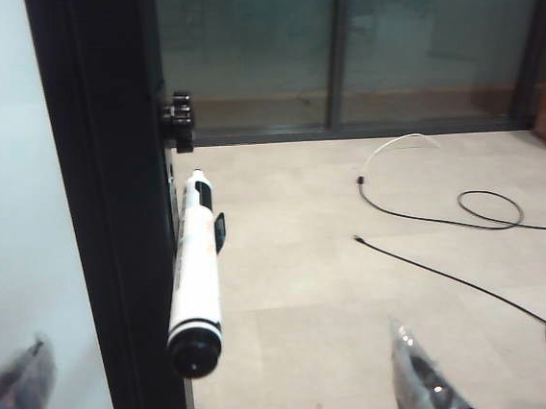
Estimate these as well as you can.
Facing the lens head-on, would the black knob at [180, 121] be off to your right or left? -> right
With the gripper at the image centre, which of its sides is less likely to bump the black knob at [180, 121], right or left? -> right
